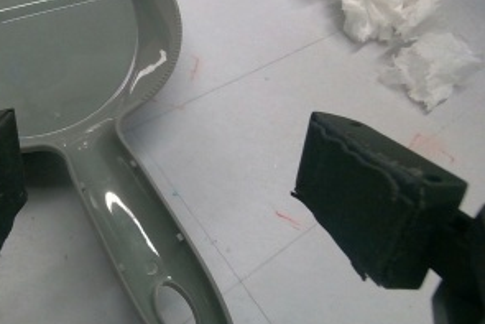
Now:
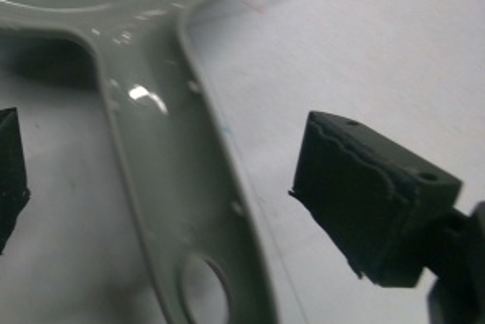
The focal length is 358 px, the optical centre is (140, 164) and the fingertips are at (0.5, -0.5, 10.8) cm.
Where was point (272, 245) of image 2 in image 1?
[233, 275]
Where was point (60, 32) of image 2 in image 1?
[40, 146]
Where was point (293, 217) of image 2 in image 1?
[245, 251]
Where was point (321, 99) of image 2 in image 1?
[241, 158]
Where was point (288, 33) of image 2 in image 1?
[205, 118]
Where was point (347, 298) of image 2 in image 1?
[307, 308]
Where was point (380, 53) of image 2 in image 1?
[277, 118]
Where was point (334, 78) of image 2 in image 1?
[247, 141]
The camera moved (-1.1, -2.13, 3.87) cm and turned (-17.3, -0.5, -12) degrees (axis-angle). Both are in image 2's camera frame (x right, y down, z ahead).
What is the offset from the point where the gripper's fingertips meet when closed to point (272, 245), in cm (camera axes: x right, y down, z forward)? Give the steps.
Match in image 1: (233, 275)
Lens distortion: small
With the camera's turn undone = (233, 275) rotated by (17.3, 0.5, 12) degrees = (219, 181)
Shift in y = 181 - 245 = -64 px
Pixels from centre = 181 - 164 = 17 px
Depth = (focal length × move down - pixels from centre × move ahead) / shift = (358 × (-2.13) - 17 × 3.87) / (-64) = (-762.54 - 65.79) / (-64) = -828.33 / (-64) = 12.9 cm
Right of the camera = (x - centre x) × depth / focal length = (272 - 140) × 12.9 / 358 = 4.8 cm
Down from the camera = (y - centre y) × depth / focal length = (245 - 164) × 12.9 / 358 = 2.9 cm
Offset = (right, down, depth) - fingertips = (4.8, 2.9, 12.9) - (0.5, -0.5, 10.8) = (4.3, 3.4, 2.1) cm
Between the fingers? no
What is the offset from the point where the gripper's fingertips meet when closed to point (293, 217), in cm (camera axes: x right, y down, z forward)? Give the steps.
Match in image 1: (245, 251)
Lens distortion: small
With the camera's turn undone = (245, 251) rotated by (17.3, 0.5, 12) degrees = (236, 162)
Shift in x = 236 - 293 = -57 px
Pixels from centre = 236 - 140 = 96 px
Depth = (focal length × move right - pixels from centre × move ahead) / shift = (358 × (-1.1) - 96 × 3.87) / (-57) = (-393.8 - 371.52) / (-57) = -765.32 / (-57) = 13.4 cm
Right of the camera = (x - centre x) × depth / focal length = (293 - 140) × 13.4 / 358 = 5.7 cm
Down from the camera = (y - centre y) × depth / focal length = (217 - 164) × 13.4 / 358 = 2.0 cm
Offset = (right, down, depth) - fingertips = (5.7, 2.0, 13.4) - (0.5, -0.5, 10.8) = (5.2, 2.5, 2.6) cm
Between the fingers? no
